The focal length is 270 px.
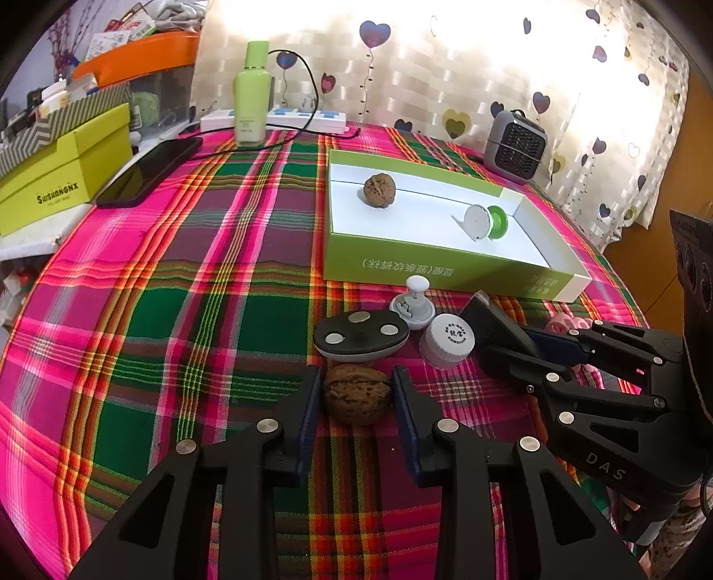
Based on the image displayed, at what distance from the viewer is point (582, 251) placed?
30.6 cm

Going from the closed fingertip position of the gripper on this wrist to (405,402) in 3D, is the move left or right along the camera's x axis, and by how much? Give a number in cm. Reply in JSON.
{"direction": "right", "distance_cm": 1.8}

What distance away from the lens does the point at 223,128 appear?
1.150ft

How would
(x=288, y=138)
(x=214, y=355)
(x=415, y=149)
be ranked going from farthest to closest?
(x=415, y=149), (x=288, y=138), (x=214, y=355)

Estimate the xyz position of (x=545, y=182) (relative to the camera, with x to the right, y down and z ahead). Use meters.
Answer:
(0.505, -0.324, 0.553)

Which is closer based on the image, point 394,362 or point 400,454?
point 400,454

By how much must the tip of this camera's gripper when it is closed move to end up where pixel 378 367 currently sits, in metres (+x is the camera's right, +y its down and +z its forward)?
(0.011, -0.003, 0.005)

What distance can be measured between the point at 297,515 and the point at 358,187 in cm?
26.2

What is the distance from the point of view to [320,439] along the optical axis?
4.26 inches

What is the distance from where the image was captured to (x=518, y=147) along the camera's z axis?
0.373m

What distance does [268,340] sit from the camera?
0.135m

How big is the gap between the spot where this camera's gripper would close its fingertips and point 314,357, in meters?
0.022

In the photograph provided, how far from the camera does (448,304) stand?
17.4 cm

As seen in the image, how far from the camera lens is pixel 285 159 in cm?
28.1

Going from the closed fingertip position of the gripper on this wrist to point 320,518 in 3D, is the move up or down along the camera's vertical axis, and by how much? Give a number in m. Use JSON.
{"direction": "down", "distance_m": 0.052}

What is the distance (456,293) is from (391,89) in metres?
0.504

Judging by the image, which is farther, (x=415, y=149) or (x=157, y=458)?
(x=415, y=149)

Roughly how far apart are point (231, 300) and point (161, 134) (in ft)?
1.571

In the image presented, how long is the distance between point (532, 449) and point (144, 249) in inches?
9.71

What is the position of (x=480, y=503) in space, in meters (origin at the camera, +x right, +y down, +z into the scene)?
(0.028, 0.045, 0.046)

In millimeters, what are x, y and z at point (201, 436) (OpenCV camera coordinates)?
(-68, 58, 97)

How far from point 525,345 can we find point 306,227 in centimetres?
16.9

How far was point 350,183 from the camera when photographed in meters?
0.256

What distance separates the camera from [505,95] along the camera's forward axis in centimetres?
43.1

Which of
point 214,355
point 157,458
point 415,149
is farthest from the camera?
point 415,149

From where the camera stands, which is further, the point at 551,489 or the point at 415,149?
the point at 415,149

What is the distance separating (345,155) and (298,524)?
0.276m
